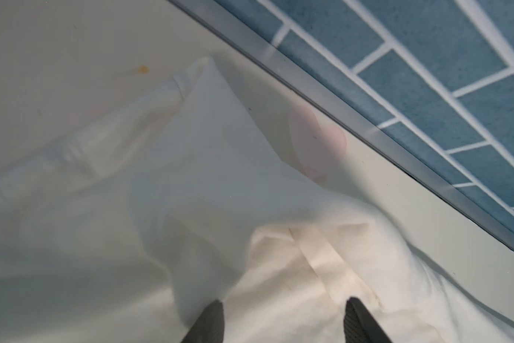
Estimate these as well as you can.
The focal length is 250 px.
### hmm, the cloth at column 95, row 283... left of my hand or right?
Left, that's it.

### How far forward must the end effector still travel before its fingertips draw level with the cloth?
Still 1.5 cm.

